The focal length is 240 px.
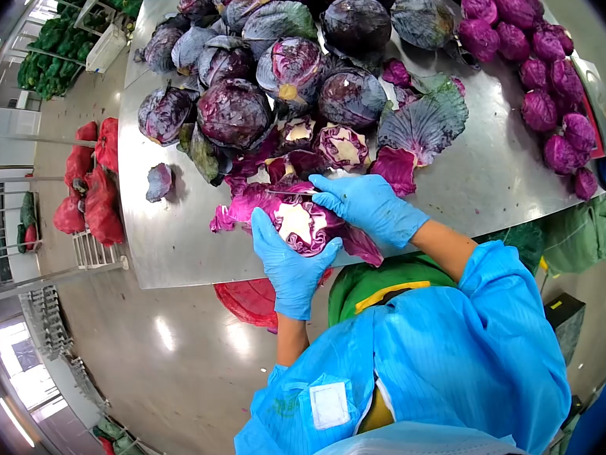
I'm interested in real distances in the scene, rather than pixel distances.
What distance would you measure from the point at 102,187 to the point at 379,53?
2117mm

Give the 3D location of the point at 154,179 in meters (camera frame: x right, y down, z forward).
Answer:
(-0.417, -0.134, 0.567)

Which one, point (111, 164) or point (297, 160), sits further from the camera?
point (111, 164)

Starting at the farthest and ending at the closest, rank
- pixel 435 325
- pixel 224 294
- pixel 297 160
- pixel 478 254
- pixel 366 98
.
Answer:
pixel 224 294 → pixel 297 160 → pixel 366 98 → pixel 478 254 → pixel 435 325

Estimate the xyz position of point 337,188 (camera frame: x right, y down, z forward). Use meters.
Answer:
(0.049, -0.054, 0.330)

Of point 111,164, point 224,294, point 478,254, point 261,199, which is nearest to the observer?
point 478,254

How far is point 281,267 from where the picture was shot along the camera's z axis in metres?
0.346

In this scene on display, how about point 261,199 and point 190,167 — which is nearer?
point 261,199

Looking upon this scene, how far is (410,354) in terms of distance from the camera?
0.610ft

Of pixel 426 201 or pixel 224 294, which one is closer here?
pixel 426 201

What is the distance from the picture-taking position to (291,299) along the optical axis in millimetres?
346

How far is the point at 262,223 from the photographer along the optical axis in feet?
1.190

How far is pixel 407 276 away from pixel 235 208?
1.212ft

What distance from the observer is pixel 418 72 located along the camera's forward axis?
403 mm

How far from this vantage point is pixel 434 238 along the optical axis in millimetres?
293

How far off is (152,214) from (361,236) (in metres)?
0.574

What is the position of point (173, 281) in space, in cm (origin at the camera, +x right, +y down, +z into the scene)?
(-37.1, 15.7, 60.5)

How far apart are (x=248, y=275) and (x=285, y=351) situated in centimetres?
23.4

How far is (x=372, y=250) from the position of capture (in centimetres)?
45.1

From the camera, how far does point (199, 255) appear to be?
57.1cm

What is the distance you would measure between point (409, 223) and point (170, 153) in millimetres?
597

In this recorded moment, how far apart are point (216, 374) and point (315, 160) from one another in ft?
6.600

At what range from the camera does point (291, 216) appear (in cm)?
36.5
